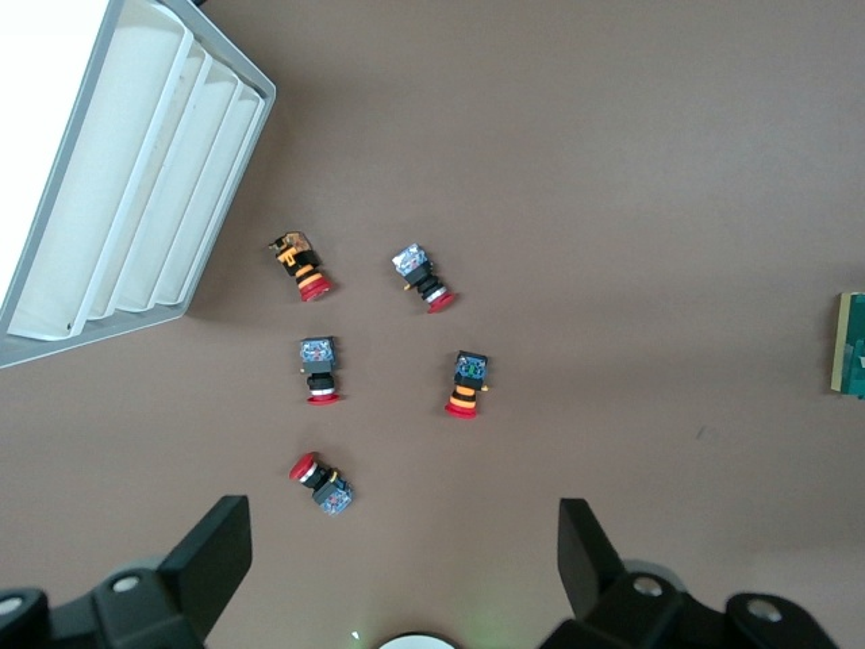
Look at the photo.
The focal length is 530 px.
[request] Is the white ridged bin seen at (172, 107) sitting left or right of the fingertips?
[reply] left
[request] I need the approach-axis distance from the fingertips to the white ridged bin seen at (172, 107). In cm, please. Digits only.
[reply] 27.5
